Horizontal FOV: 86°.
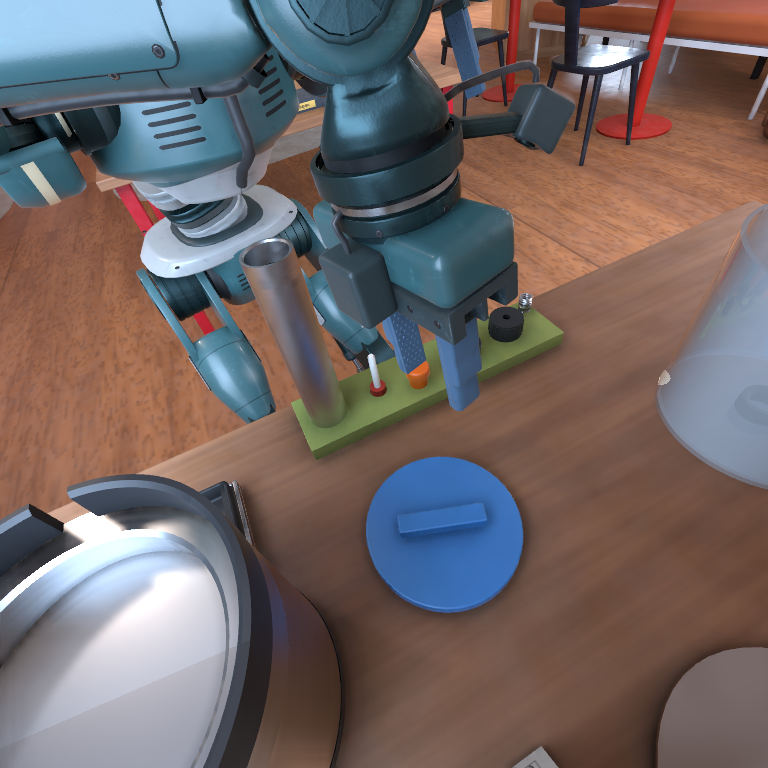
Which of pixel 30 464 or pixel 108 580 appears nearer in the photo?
pixel 108 580

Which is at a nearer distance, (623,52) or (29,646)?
(29,646)

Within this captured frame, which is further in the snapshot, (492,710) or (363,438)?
(363,438)

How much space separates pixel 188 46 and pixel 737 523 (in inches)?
19.52

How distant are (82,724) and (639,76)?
11.437 ft

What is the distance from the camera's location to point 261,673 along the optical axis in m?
0.181

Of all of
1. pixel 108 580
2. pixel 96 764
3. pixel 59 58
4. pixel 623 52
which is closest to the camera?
pixel 59 58

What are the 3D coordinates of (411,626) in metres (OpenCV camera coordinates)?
(0.023, 0.201, 0.343)

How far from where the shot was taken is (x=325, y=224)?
229 millimetres

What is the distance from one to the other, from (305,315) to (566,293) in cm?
41.2

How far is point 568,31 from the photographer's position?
209.5 centimetres

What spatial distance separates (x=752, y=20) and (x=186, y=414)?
359.4 centimetres

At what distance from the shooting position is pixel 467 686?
31.1 centimetres

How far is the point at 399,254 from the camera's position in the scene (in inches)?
7.28

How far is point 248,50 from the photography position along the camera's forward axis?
14.3 cm

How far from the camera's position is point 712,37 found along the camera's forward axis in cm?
248.6

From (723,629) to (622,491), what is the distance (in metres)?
0.120

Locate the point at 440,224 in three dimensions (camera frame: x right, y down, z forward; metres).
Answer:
(0.025, -0.071, 0.183)

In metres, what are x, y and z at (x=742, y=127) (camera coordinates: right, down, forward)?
(2.140, -1.531, 2.461)

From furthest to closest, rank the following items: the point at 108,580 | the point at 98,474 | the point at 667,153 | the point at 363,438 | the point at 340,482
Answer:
the point at 667,153, the point at 98,474, the point at 363,438, the point at 340,482, the point at 108,580

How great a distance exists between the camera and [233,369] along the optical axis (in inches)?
30.77

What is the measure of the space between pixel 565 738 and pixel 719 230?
720 mm

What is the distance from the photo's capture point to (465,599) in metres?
0.338
